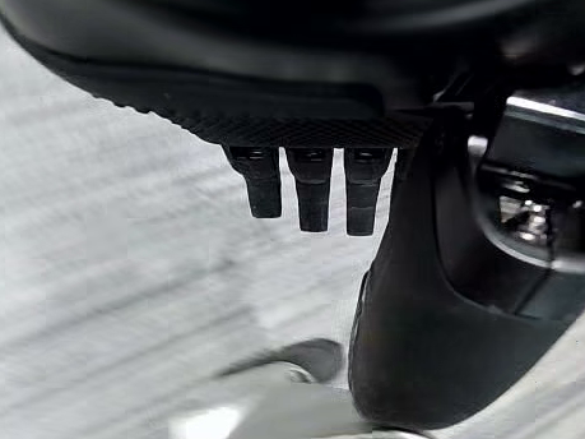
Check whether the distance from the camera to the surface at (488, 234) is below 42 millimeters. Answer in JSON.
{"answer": false}

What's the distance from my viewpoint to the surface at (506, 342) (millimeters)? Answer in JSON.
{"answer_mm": 62}

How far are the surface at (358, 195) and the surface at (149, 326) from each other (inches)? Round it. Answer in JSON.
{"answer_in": 19}

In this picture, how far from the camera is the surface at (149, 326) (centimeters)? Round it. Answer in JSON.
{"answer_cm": 55}

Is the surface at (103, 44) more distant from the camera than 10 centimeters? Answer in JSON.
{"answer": false}

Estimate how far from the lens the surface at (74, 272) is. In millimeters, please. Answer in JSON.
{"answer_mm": 546}

